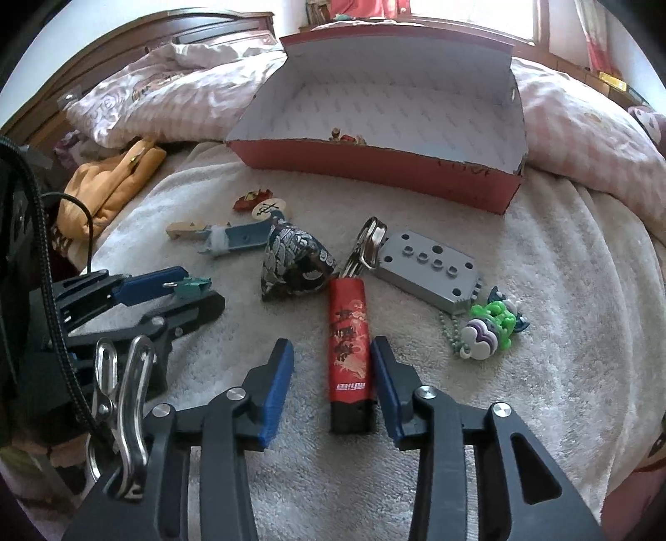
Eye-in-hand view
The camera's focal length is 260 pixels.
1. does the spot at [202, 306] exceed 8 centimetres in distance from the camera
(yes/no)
yes
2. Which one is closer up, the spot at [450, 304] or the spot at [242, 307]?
the spot at [450, 304]
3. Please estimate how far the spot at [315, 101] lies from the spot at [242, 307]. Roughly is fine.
28 centimetres
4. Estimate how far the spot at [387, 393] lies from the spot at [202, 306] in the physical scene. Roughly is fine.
11 centimetres
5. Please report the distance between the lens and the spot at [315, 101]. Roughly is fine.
27 centimetres
